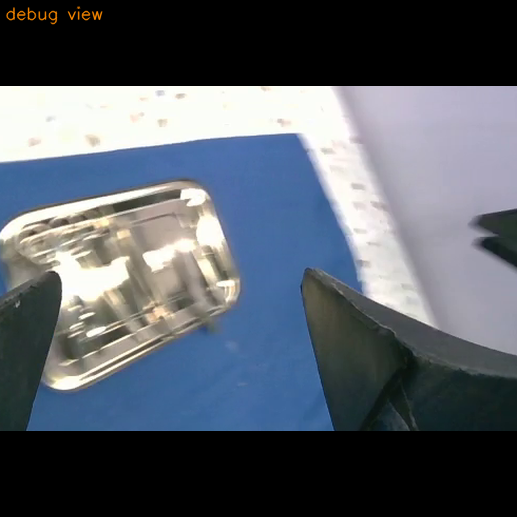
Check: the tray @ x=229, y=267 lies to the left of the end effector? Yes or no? no
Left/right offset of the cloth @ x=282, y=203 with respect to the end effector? right 11.7 centimeters
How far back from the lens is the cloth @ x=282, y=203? 56.6 centimeters
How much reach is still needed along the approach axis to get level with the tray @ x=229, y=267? 18.7 centimeters
